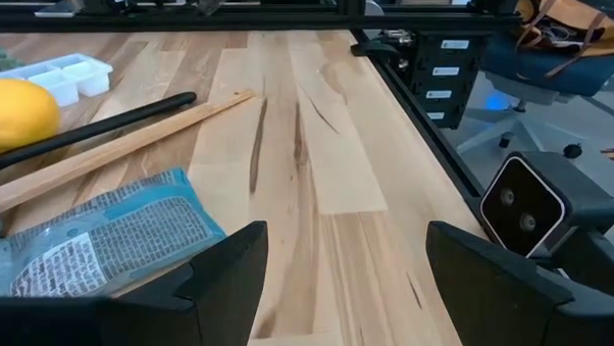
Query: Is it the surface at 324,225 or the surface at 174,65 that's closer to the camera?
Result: the surface at 324,225
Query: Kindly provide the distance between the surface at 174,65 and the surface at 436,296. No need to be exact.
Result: 37 cm
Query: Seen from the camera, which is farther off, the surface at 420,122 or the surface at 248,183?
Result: the surface at 420,122
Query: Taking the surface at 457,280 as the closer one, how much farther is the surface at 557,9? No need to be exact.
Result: 101 cm
